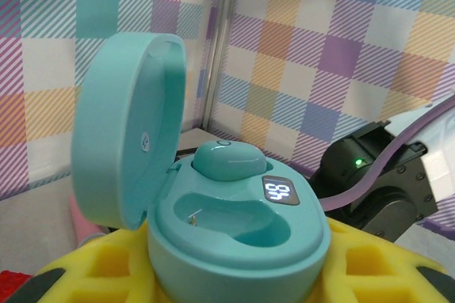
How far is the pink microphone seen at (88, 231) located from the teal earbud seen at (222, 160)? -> The estimated distance from the teal earbud seen at (222, 160) to the pink microphone seen at (88, 231) is 428 mm.
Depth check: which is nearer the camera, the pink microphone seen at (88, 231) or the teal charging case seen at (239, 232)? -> Of the pink microphone seen at (88, 231) and the teal charging case seen at (239, 232), the one in front from the camera's view is the teal charging case.
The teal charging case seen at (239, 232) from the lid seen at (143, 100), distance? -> The 3D distance between the teal charging case seen at (239, 232) and the lid seen at (143, 100) comes to 40 mm.
